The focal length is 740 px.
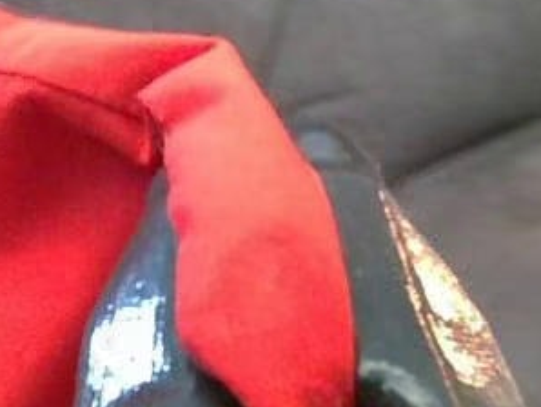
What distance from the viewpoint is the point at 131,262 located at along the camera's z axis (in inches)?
2.52

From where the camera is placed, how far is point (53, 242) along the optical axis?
0.302 ft

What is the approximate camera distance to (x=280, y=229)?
0.061 meters

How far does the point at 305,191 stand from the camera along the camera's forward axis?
0.215ft

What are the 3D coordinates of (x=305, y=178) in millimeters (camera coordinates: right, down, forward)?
(3, -2, 67)

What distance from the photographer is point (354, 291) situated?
63 mm

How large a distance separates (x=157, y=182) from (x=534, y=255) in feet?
1.752

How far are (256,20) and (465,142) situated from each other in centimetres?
21.3

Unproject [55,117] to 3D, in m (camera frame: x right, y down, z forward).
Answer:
(-0.027, -0.011, 0.088)

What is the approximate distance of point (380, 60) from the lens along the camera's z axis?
2.152 feet

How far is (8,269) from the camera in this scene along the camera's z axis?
0.305ft

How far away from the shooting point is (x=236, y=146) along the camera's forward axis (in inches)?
2.64

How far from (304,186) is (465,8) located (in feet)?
2.064

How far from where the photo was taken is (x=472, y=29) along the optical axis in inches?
25.68

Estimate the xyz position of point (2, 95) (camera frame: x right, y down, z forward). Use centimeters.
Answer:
(-3.4, -1.4, 9.0)

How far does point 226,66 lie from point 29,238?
1.43 inches
